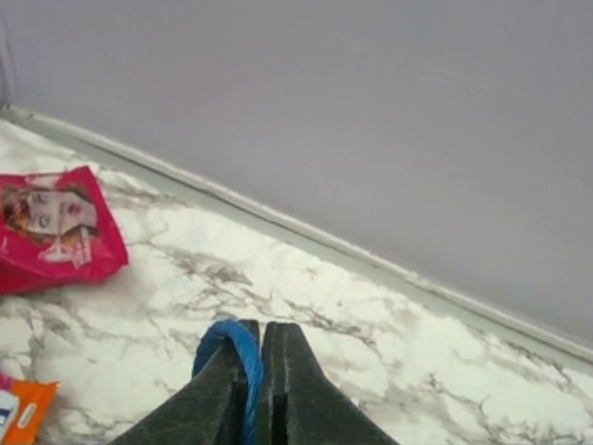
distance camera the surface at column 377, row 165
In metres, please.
0.664 metres

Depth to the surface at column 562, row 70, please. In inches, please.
20.3 inches

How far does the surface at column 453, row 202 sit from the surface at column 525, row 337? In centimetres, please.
16.0 centimetres

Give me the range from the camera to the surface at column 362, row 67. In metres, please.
0.605 metres

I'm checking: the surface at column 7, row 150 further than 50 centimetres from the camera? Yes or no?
yes

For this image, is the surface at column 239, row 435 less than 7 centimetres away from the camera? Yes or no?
no

